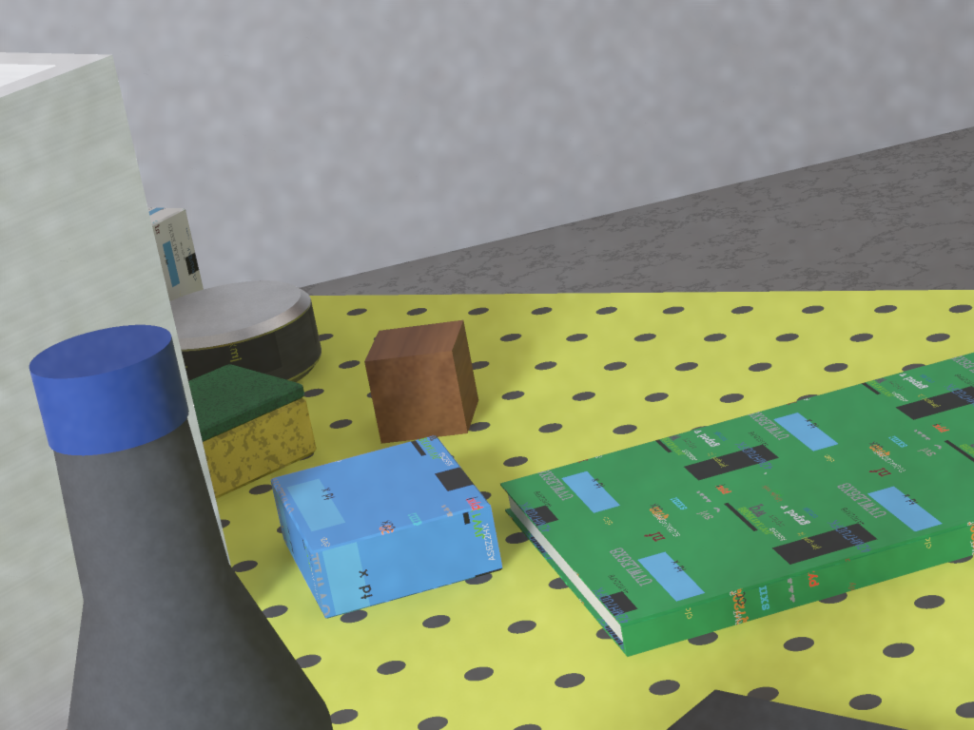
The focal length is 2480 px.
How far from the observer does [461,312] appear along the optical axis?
1230 millimetres

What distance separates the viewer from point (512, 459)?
1.037 m

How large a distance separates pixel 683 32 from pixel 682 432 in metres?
3.321

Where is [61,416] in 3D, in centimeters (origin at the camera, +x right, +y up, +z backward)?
(-8.7, -1.1, -50.5)

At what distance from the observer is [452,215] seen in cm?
425.7

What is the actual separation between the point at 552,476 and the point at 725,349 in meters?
0.167

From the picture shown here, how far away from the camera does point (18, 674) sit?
2.804 feet

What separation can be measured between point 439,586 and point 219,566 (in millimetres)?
409

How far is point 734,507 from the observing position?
0.921 meters

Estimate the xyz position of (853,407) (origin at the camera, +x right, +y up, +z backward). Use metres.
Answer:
(0.147, -0.017, -0.992)

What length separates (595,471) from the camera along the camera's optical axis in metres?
0.976

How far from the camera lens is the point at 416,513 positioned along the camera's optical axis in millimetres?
928

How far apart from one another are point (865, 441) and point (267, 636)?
46.7 centimetres

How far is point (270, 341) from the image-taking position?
1156mm

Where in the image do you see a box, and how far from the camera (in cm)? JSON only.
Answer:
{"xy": [385, 526], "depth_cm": 92.2}

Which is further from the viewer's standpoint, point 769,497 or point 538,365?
point 538,365

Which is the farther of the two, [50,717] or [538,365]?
[538,365]

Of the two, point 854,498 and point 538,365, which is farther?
point 538,365
